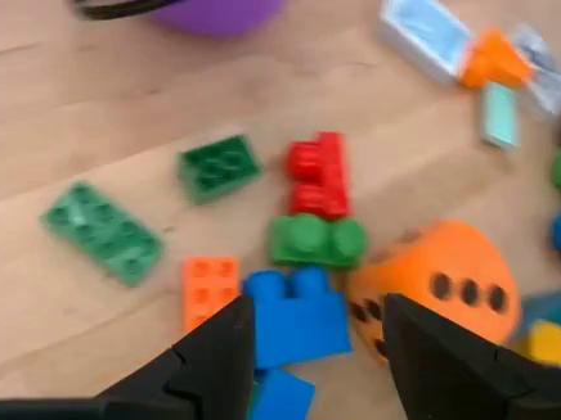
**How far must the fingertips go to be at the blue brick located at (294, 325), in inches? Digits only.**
5.8

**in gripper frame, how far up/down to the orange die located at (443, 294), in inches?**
down: 2.4

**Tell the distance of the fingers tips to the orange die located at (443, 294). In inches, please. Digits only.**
6.3

